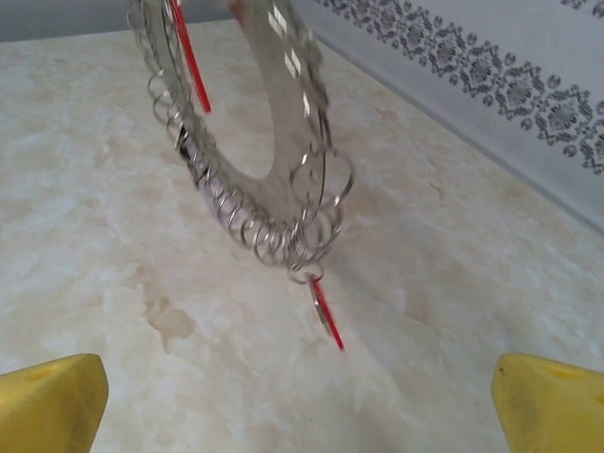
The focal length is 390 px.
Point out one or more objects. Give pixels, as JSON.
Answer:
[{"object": "keyring", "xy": [265, 227]}]

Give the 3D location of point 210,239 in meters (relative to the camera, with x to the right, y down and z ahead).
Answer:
(-0.081, 0.011, 0.344)

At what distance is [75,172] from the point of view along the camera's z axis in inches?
14.83

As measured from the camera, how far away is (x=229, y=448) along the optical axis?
0.235m

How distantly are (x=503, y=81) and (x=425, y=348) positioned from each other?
14.78 inches

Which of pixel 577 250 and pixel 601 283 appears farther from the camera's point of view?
pixel 577 250

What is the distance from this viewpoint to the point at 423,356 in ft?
0.968

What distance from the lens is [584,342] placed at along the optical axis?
32.5 cm

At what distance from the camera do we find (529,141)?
1.613 feet

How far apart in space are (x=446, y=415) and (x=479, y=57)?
447 millimetres

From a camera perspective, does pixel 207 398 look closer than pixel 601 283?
Yes

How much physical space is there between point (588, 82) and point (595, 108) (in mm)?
29

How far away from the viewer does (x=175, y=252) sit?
329 mm

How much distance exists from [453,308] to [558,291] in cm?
11.4

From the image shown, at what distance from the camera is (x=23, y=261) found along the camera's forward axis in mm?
302

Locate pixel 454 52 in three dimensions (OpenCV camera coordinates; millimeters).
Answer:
(209, -239, 535)

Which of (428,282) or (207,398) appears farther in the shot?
(428,282)

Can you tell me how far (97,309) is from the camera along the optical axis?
284mm
